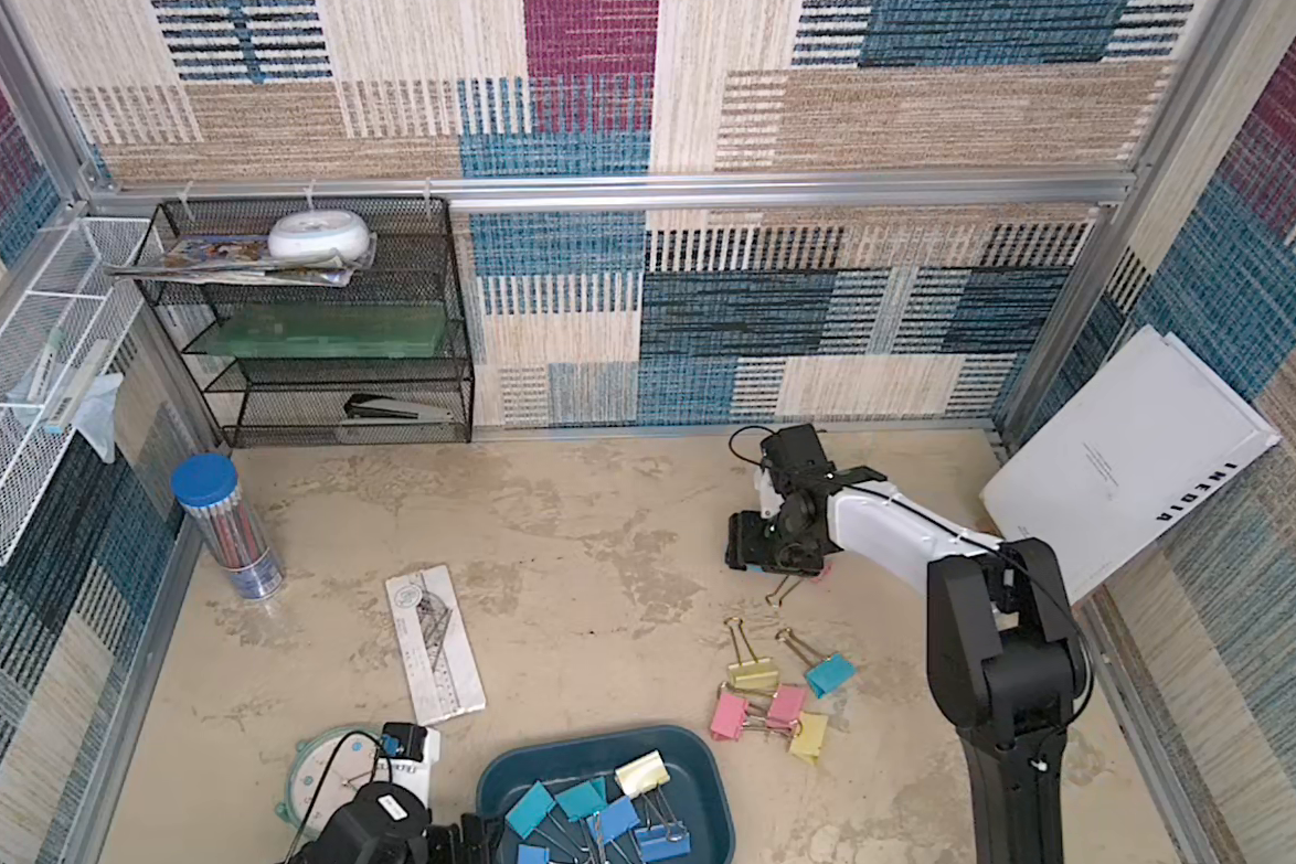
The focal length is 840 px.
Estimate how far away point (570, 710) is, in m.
0.956
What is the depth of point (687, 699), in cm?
95.9
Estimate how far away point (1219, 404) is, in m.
0.816
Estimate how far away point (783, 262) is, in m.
1.065
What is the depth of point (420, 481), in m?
1.177
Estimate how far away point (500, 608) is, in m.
1.047
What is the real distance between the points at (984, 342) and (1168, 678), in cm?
48.5
